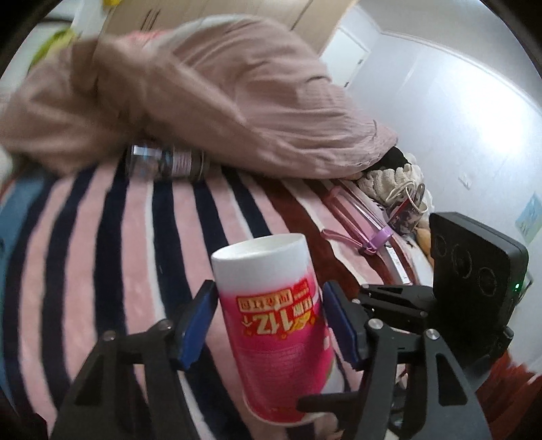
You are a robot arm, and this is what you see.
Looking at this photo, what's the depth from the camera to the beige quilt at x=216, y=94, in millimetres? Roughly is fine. The distance between the camera and the beige quilt at x=216, y=94 comes out to 262 mm.
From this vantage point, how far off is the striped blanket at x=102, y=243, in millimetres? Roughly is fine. Looking through the camera, the striped blanket at x=102, y=243 is about 177 mm away.
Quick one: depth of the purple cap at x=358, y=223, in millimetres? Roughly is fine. Relative to the camera, the purple cap at x=358, y=223 sits at a depth of 463 mm.
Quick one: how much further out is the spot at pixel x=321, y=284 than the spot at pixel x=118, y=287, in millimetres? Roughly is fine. The spot at pixel x=321, y=284 is farther from the camera than the spot at pixel x=118, y=287 by 125 mm.
